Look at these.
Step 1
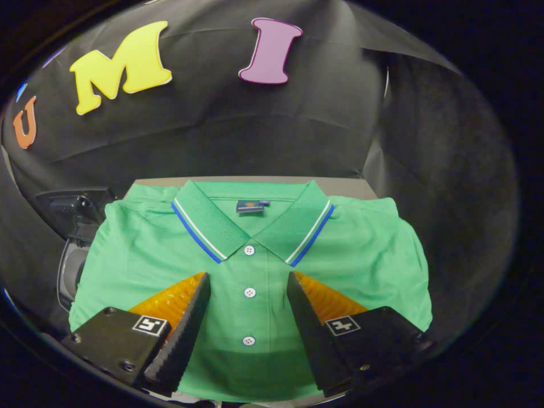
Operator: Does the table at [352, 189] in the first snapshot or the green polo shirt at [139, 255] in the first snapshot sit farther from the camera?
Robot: the table
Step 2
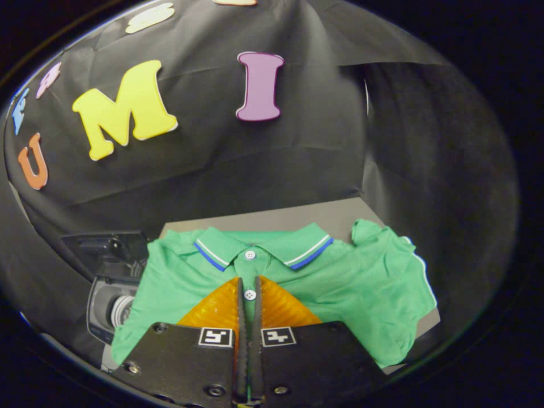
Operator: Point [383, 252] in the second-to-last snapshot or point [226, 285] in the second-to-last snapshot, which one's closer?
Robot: point [226, 285] in the second-to-last snapshot
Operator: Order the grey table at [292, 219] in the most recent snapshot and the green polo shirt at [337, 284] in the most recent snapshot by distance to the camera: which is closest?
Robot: the green polo shirt
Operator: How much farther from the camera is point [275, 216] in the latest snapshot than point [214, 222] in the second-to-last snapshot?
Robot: 13.6 centimetres
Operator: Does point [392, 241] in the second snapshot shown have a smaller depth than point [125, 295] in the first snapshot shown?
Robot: no
